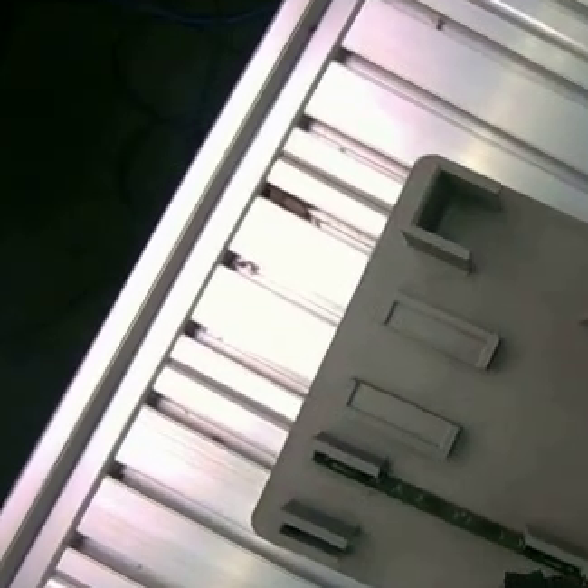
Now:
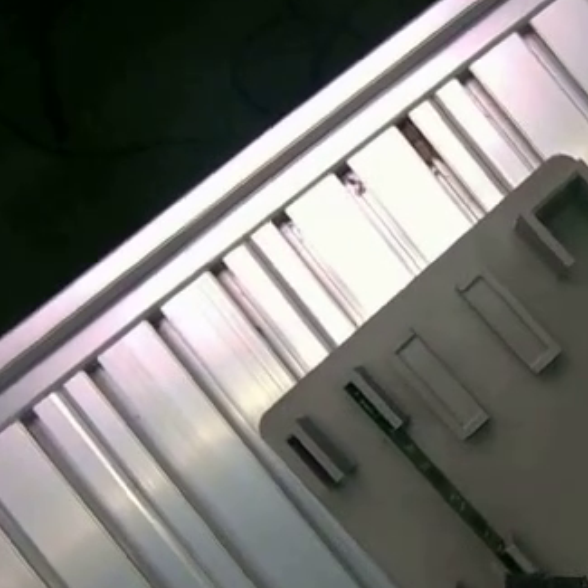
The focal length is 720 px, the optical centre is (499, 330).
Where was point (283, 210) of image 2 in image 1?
[189, 319]
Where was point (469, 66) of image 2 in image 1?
[304, 110]
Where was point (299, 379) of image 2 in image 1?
[272, 468]
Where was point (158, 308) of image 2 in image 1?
[113, 459]
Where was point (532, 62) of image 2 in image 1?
[362, 82]
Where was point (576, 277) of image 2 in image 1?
[483, 265]
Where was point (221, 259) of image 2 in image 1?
[152, 389]
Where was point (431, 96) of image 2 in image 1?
[281, 154]
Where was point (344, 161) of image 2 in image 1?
[227, 249]
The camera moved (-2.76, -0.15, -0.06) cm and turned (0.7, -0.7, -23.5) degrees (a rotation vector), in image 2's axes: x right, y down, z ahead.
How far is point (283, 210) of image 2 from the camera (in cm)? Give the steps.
Same point in image 1: (189, 319)
Lens distortion: small
With the camera's turn undone = (189, 319) rotated by (-0.7, 0.7, 23.5) degrees = (228, 207)
Shift in x = 228 - 283 = -55 px
Pixels from centre = 228 - 499 = -271 px
Depth = (focal length * move right - pixels from centre * move ahead) / shift = (720 * (-2.76) - (-271) * (-0.06)) / (-55) = (-1987.2 - 16.26) / (-55) = -2003.46 / (-55) = 36.4 cm
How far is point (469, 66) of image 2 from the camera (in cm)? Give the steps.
Same point in image 1: (304, 110)
Lens distortion: small
With the camera's turn undone = (304, 110) rotated by (-0.7, 0.7, 23.5) degrees = (415, 63)
Shift in x = 415 - 469 = -54 px
Pixels from centre = 415 - 499 = -84 px
Depth = (focal length * move right - pixels from centre * move ahead) / shift = (720 * (-2.76) - (-84) * (-0.06)) / (-54) = (-1987.2 - 5.04) / (-54) = -1992.24 / (-54) = 36.9 cm
